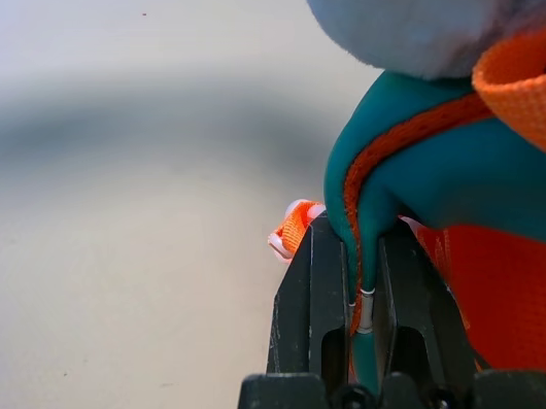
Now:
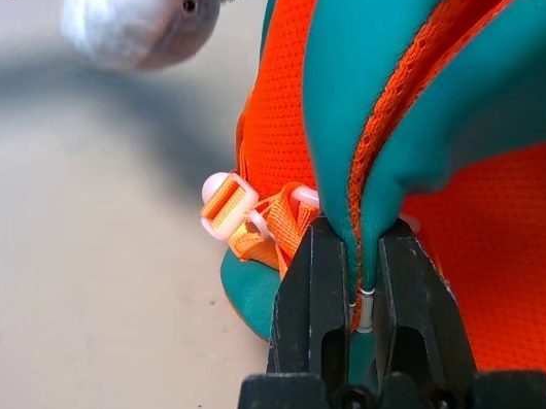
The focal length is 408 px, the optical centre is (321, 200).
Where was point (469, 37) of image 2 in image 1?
moved
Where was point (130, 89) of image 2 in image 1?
[245, 118]
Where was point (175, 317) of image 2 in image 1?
[263, 353]
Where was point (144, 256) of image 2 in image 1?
[241, 285]
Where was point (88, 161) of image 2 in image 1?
[202, 183]
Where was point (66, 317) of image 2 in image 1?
[168, 333]
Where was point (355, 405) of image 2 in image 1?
on the gripper
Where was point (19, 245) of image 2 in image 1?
[136, 255]
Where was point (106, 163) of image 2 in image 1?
[218, 187]
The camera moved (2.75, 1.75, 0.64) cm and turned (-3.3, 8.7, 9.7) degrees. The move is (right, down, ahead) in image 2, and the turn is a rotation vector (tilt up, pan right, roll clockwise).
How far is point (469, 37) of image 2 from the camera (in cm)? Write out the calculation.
Match in image 1: it moved, so can't triangulate
Depth by eye ~ 8.0 cm
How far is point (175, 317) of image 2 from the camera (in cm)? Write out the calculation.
Match in image 1: (263, 353)
Lens distortion: small
With the camera's turn undone = (263, 353) rotated by (3.3, -8.7, -9.7) degrees = (225, 344)
Shift in x = 225 - 175 = 50 px
Pixels from centre = 225 - 321 = -96 px
Depth = (focal length * move right - pixels from centre * move ahead) / shift = (408 * 2.75 - (-96) * 0.64) / 50 = (1122 - (-61.44)) / 50 = 1183.44 / 50 = 23.7 cm
